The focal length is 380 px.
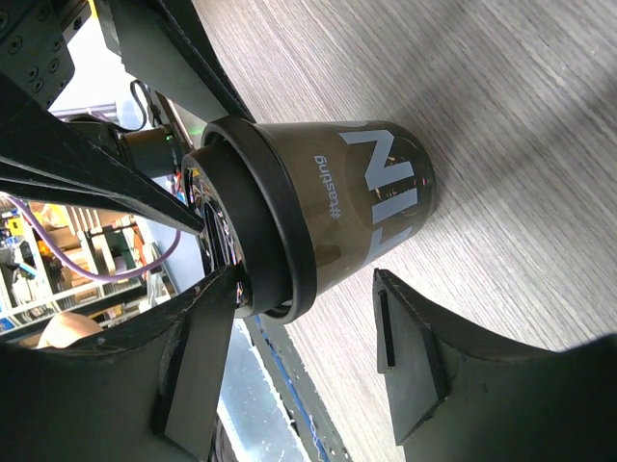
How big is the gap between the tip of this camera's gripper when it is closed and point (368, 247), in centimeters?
3.0

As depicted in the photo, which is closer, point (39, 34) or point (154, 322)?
point (154, 322)

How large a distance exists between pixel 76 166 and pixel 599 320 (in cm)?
19.6

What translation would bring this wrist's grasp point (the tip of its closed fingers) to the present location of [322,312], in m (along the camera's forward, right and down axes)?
(0.175, 0.014, 0.052)

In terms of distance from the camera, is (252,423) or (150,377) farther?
(252,423)

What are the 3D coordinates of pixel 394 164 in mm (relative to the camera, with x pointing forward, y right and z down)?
(163, 37, -29)

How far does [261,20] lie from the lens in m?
0.271

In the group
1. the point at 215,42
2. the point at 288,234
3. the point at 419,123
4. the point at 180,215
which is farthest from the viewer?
the point at 215,42

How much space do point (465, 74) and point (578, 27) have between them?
4.3 cm

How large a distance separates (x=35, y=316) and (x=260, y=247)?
3.852 metres

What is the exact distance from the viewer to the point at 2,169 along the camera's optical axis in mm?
127

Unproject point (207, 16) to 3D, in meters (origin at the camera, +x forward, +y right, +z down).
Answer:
(0.337, -0.092, -0.193)

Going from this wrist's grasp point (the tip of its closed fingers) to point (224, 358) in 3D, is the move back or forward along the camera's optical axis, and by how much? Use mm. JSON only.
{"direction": "back", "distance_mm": 23}

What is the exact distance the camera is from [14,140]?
0.327 ft

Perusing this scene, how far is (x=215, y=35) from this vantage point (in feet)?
1.100

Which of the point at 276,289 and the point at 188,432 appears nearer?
the point at 188,432

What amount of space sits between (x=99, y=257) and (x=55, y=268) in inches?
14.51

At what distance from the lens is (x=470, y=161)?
6.73 inches

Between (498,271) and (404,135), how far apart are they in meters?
0.078

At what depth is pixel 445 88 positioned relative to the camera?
0.558ft

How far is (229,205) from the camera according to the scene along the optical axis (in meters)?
0.127

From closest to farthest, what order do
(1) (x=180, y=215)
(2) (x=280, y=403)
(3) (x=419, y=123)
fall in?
(1) (x=180, y=215) < (3) (x=419, y=123) < (2) (x=280, y=403)

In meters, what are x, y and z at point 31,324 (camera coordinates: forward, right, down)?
(3.085, -2.302, 0.780)

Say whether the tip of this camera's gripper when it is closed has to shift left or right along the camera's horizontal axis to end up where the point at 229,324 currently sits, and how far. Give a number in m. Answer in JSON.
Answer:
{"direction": "left", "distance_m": 0.026}

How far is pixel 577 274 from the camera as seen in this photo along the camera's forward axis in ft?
0.485

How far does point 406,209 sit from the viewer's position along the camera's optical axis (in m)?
0.168
